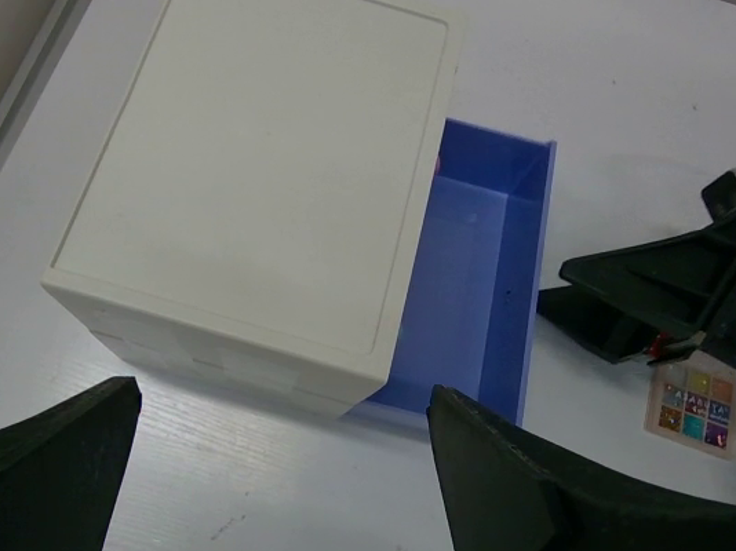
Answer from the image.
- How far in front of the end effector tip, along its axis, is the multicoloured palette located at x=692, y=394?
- 158 millimeters.
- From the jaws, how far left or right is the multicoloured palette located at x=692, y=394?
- 320 millimeters right.
